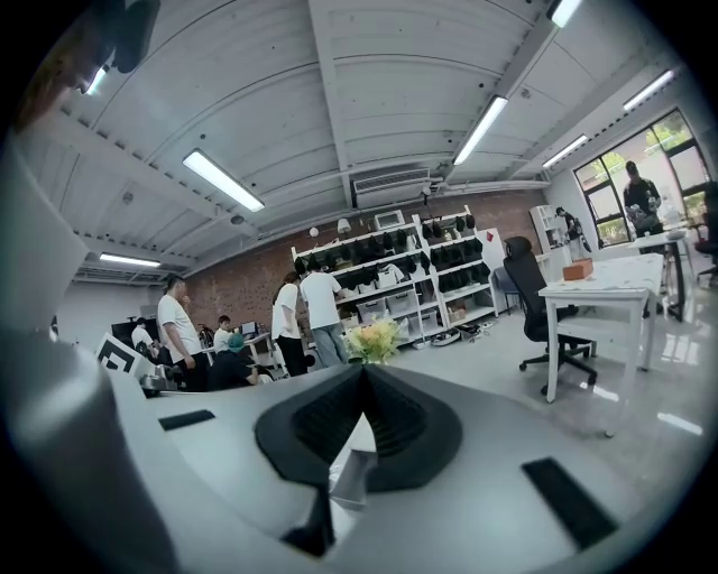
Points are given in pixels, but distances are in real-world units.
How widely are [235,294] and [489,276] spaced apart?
5.013 metres

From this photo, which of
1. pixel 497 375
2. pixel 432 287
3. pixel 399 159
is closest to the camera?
pixel 497 375

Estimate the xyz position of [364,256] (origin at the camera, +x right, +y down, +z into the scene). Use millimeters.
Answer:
(14, -404, 2519)

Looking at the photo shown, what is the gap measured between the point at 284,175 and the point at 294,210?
0.995 meters

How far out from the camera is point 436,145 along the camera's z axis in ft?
6.690

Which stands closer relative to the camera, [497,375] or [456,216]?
[497,375]

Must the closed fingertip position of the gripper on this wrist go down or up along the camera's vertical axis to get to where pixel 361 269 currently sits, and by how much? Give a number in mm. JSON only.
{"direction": "up", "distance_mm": 250}

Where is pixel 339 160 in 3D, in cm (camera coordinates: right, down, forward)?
(-30.1, -154.8, 184.7)

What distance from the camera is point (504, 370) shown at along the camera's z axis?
119.7cm

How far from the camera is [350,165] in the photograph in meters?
2.212

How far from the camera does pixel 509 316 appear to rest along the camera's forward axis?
7.252ft

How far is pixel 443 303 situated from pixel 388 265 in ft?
3.393

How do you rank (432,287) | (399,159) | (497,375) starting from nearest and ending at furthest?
(497,375) < (399,159) < (432,287)

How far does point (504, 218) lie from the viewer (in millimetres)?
3078

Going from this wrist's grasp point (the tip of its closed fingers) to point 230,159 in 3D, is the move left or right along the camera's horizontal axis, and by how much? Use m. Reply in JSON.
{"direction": "left", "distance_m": 1.524}

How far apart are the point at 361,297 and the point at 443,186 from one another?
2647mm

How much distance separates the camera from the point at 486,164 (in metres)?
2.556

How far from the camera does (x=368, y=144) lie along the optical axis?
6.093ft

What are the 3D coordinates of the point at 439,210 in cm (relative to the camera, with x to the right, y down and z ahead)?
(156.0, -149.1, 312.0)

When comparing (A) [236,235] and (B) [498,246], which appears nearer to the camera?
(B) [498,246]

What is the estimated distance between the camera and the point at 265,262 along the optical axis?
318.4cm

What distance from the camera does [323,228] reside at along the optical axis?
3192mm

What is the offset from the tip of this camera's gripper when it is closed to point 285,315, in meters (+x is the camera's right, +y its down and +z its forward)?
(-0.920, 0.340, 1.776)

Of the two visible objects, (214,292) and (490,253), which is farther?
(214,292)

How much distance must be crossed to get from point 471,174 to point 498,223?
1.253m

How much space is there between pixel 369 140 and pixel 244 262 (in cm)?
332.2

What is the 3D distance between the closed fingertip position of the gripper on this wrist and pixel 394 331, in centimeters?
37.0
